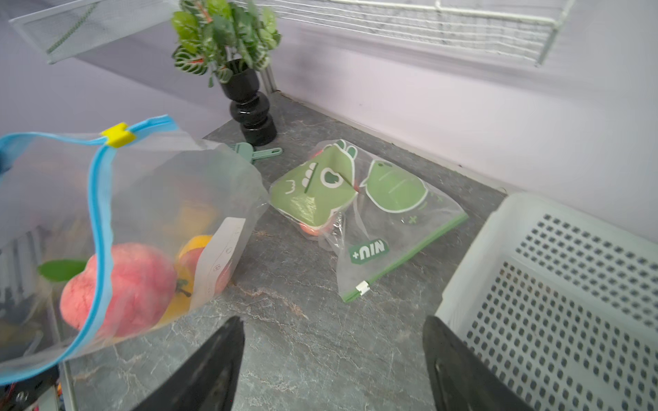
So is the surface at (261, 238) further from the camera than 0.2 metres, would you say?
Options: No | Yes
Yes
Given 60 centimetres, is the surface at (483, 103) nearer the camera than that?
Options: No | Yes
Yes
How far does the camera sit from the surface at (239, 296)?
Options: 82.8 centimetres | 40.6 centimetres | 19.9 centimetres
40.6 centimetres
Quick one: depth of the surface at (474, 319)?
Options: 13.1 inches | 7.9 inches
13.1 inches
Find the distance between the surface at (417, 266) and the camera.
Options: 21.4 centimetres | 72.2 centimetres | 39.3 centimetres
39.3 centimetres
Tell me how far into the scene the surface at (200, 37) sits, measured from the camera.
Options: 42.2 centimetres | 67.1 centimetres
42.2 centimetres
